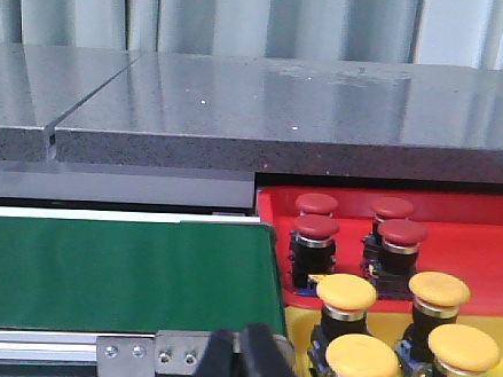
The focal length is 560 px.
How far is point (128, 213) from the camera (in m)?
0.644
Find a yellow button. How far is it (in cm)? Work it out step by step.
Location: (345, 292)
Endpoints: (316, 292), (375, 292)
Apparent span = 375 - 316 = 59 px
True span ≈ 3.7 cm
Depth = focal length × true span / apparent span = 560 × 3.7 / 59 = 35.1 cm
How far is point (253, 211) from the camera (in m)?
0.662
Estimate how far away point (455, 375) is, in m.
0.310
